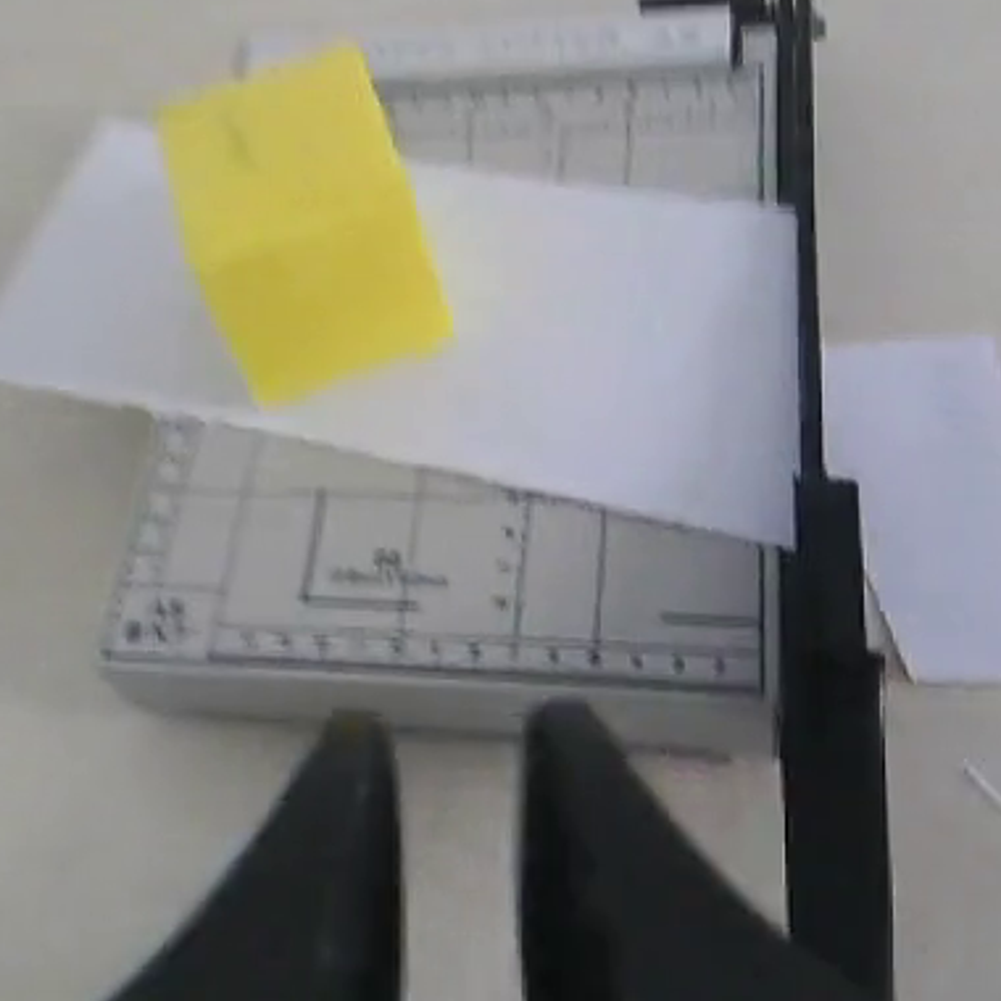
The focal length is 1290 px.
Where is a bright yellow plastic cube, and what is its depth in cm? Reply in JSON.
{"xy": [296, 209], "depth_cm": 33.0}
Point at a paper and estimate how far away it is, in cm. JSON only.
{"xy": [918, 414], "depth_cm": 37.4}
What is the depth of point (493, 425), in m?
0.358
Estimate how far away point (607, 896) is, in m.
0.083
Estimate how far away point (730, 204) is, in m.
0.380
